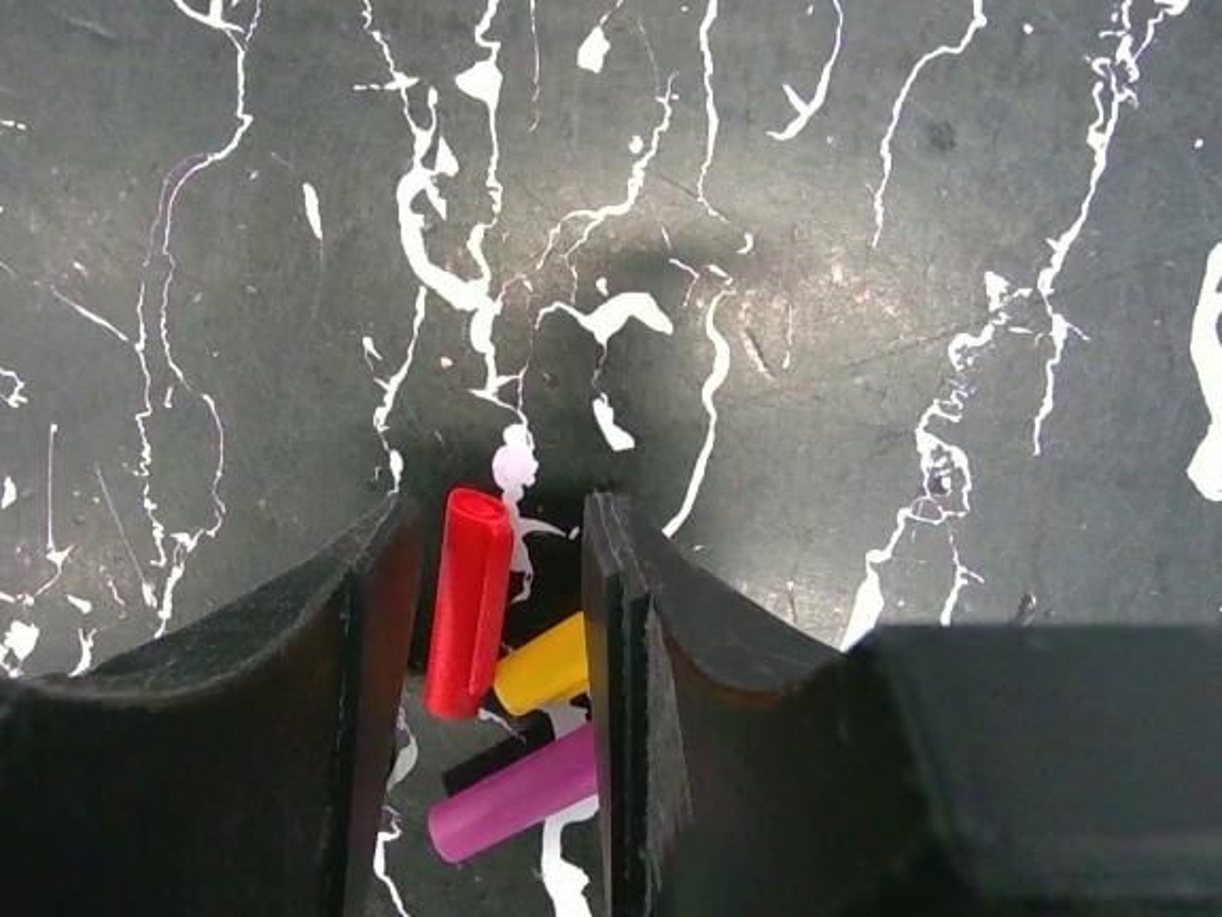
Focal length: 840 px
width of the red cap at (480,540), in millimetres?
13 millimetres

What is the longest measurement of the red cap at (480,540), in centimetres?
4 centimetres

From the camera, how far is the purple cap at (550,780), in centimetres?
15 centimetres

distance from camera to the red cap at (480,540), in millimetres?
151 millimetres

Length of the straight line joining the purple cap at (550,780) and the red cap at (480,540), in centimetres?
5 centimetres

